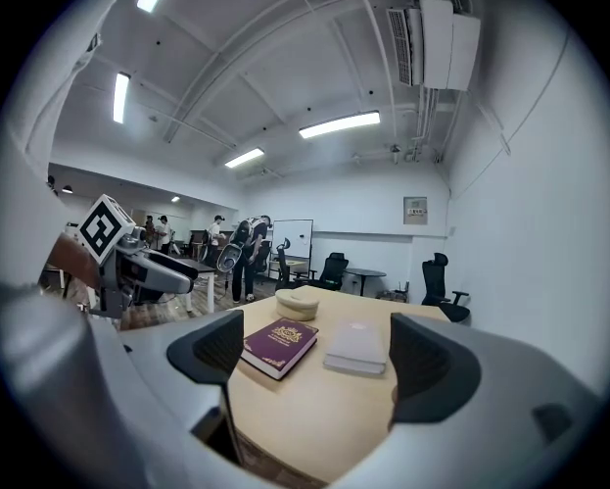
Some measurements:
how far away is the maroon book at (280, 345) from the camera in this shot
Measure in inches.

Its depth is about 14.0 in.

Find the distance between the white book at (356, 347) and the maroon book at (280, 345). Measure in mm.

Close to 216 mm.

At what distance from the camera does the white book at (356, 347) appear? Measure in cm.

36.2 cm.

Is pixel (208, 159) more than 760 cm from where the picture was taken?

no

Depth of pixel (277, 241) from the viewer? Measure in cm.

Somewhere near 375.3 cm.

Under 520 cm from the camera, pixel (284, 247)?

yes

